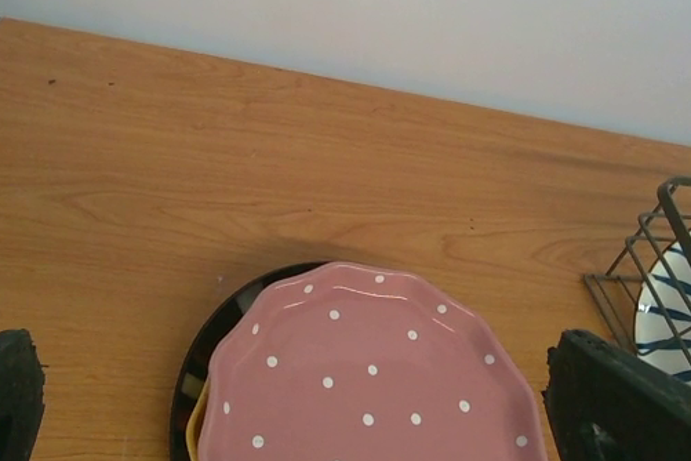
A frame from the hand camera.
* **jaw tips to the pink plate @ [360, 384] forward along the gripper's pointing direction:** 164 mm
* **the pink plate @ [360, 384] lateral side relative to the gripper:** Right
